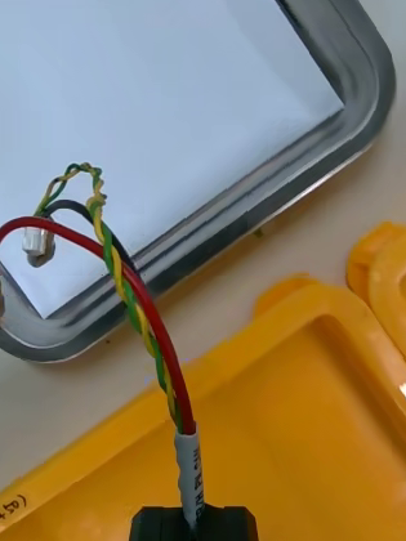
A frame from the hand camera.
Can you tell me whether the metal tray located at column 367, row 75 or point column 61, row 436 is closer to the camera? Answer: metal tray located at column 367, row 75
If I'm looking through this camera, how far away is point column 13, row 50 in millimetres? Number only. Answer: 278
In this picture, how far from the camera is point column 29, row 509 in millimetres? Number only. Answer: 253
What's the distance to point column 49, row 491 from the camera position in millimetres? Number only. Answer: 251
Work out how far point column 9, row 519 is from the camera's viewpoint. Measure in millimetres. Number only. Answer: 254
